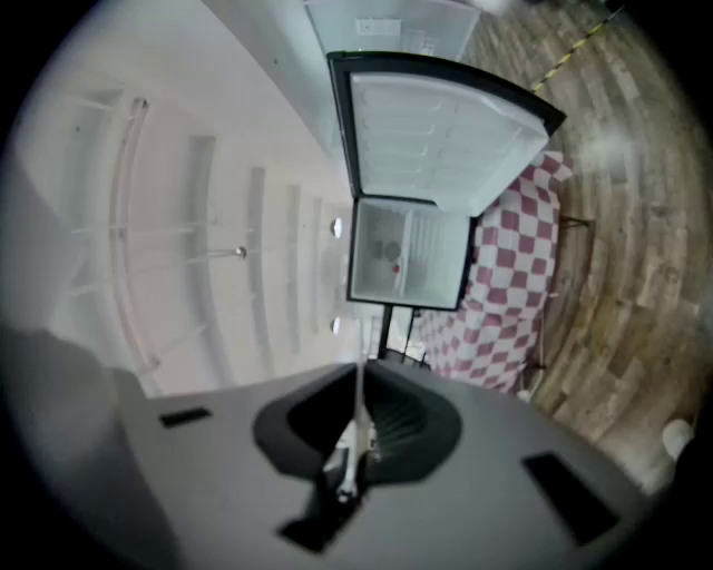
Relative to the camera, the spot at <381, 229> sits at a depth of 77.8 cm.
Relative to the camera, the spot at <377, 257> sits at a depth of 81.0 cm.
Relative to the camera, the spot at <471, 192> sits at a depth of 41.1 cm.
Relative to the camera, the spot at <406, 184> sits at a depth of 45.2 cm.
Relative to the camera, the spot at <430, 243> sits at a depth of 76.6 cm.
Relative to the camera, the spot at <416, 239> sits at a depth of 77.3 cm.
